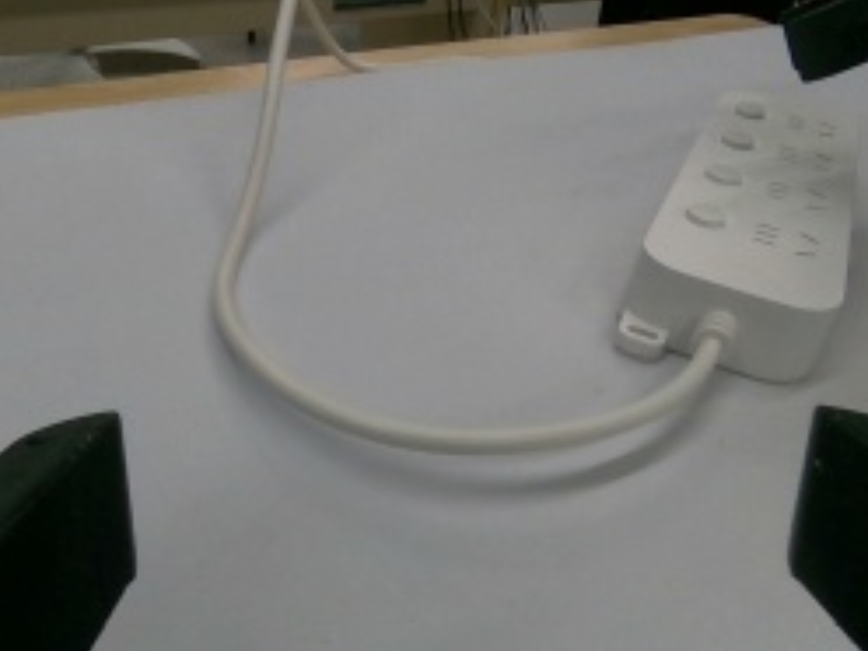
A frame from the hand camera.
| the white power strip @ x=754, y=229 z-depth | 276 millimeters |
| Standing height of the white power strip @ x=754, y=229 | 32 millimeters |
